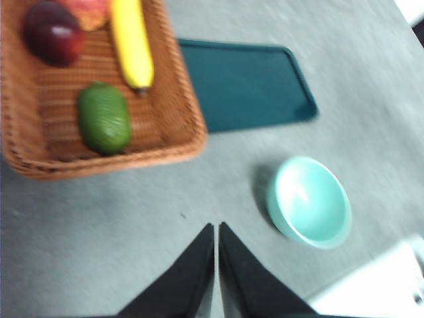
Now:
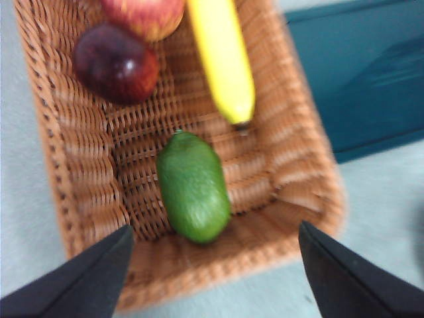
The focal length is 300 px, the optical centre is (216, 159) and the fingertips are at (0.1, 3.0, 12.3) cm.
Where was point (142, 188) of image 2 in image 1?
[61, 125]
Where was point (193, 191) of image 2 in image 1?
[106, 112]
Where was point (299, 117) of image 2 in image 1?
[180, 84]
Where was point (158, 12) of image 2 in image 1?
[91, 6]
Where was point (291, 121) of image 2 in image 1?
[175, 88]
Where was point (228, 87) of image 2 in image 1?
[135, 63]
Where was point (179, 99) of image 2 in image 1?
[97, 72]
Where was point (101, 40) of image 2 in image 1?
[48, 8]
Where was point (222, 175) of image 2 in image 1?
[127, 110]
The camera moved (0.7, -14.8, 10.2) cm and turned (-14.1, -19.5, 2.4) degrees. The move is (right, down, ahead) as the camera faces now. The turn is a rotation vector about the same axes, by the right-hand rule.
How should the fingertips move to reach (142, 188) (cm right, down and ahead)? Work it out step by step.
In image 1: (61, 125)
Lens distortion: small
With the camera's turn undone = (61, 125) rotated by (14.1, 19.5, -2.4) degrees = (168, 58)
Parallax in y = 58 − 188 = -130 px
Pixels from centre = 58 − 159 = -101 px
Depth = (focal length × move down − pixels from centre × move ahead) / parallax = (300 × (-14.8) − (-101) × 10.2) / (-130) = (-4440 − (-1030.2)) / (-130) = -3409.8 / (-130) = 26.2 cm
Right of the camera = (x − centre x) × depth / focal length = (142 − 216) × 26.2 / 300 = -6.5 cm
Down from the camera = (y − centre y) × depth / focal length = (188 − 159) × 26.2 / 300 = 2.5 cm
From the fingertips = (right, down, depth) − fingertips = (-6.5, 2.5, 26.2) − (0.1, 3.0, 12.3) = (-6.6, -0.5, 13.9) cm
Would closing now pinch that exact spot? no
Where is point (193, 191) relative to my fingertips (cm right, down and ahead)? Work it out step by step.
In image 1: (106, 112)
Lens distortion: small
With the camera's turn undone = (106, 112) rotated by (14.1, 19.5, -2.4) degrees = (206, 40)
Parallax in y = 40 − 191 = -151 px
Pixels from centre = 40 − 159 = -119 px
Depth = (focal length × move down − pixels from centre × move ahead) / parallax = (300 × (-14.8) − (-119) × 10.2) / (-151) = (-4440 − (-1213.8)) / (-151) = -3226.2 / (-151) = 21.4 cm
Right of the camera = (x − centre x) × depth / focal length = (193 − 216) × 21.4 / 300 = -1.6 cm
Down from the camera = (y − centre y) × depth / focal length = (191 − 159) × 21.4 / 300 = 2.3 cm
From the fingertips = (right, down, depth) − fingertips = (-1.6, 2.3, 21.4) − (0.1, 3.0, 12.3) = (-1.7, -0.7, 9.1) cm
Would closing now pinch that exact spot? no
